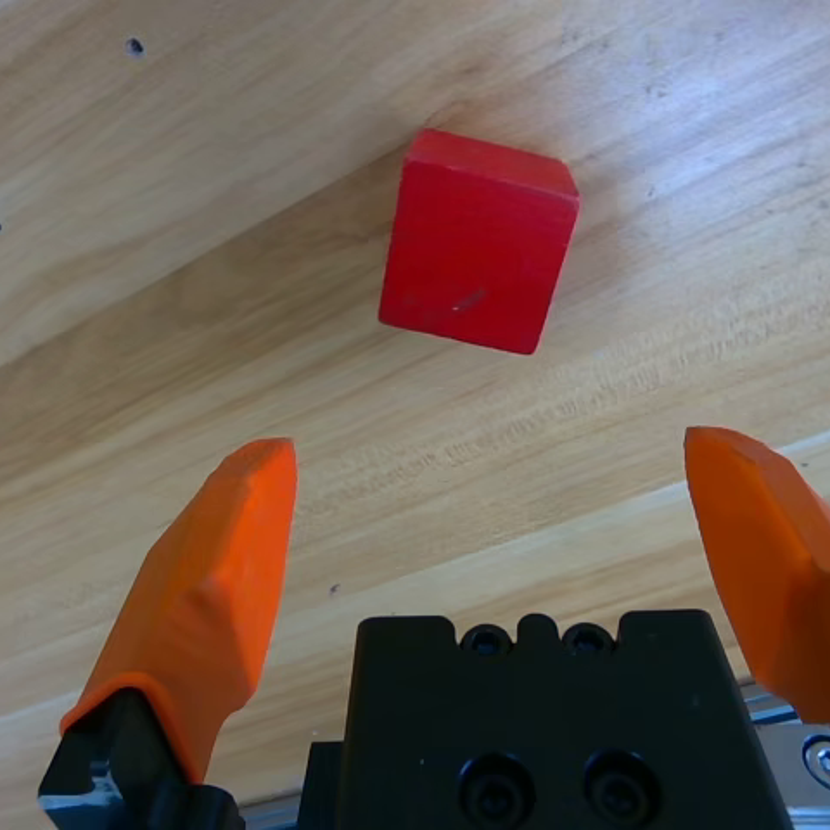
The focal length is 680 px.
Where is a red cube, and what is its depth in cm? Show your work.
Pixel: (478, 242)
Edge pixels: (393, 223), (562, 260)
Span in the image = sqrt((562 - 393)**2 + (260 - 223)**2) = 173 px
Physical span ~ 3.9 cm
Distance from the camera = focal length * physical span / span in the image = 680 * 3.9 / 173 = 15.3 cm
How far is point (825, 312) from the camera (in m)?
0.200
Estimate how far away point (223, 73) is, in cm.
17.5
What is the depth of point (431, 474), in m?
0.240
